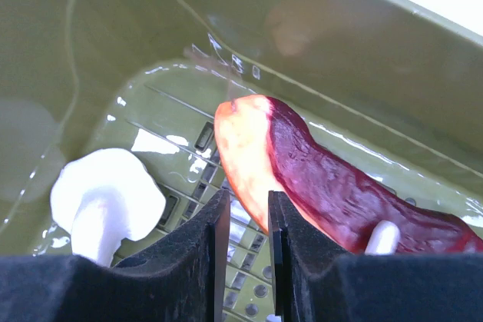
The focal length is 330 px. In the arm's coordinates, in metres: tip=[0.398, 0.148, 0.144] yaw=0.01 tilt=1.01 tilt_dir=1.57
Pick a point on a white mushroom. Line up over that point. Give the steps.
White mushroom: at (102, 200)
Going straight down, the gripper lands at: (251, 197)
Gap right in the image ≈ -0.100 m
Gap up in the image ≈ -0.001 m
Image right, in the arm's axes = (cos(yaw), sin(yaw)) = (cos(0.01), sin(0.01)) = (1.000, 0.010)
Image up, in the arm's axes = (-sin(yaw), cos(yaw)) = (-0.010, 1.000)
Move = gap right * image right + gap up * image up = -0.100 * (1.000, 0.010) + (-0.001) * (-0.010, 1.000) = (-0.100, -0.002) m
New position = tip + move = (0.398, 0.148) + (-0.100, -0.002) = (0.298, 0.146) m
Length of the move = sqrt((-0.100)^2 + (-0.002)^2) = 0.100 m
Lined up before the move (within 0.02 m)? 0.100 >= 0.02, so no
